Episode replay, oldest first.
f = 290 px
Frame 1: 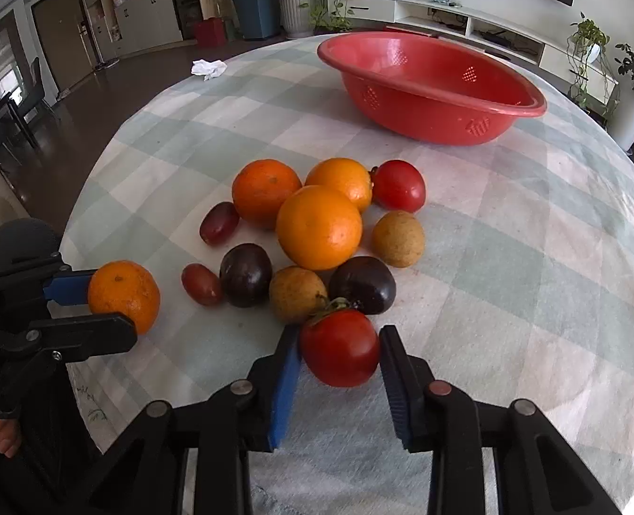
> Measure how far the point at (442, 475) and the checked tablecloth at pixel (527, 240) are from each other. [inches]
~6.3 in
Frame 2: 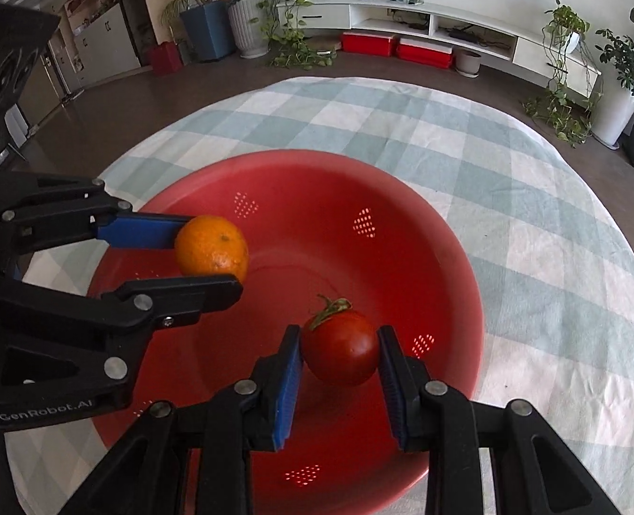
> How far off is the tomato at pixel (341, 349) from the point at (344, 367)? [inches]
~0.3 in
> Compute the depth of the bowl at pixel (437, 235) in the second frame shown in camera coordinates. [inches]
~5.1 in
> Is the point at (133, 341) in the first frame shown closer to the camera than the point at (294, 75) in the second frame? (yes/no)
yes
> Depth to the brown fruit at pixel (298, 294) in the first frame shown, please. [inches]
~4.7 in
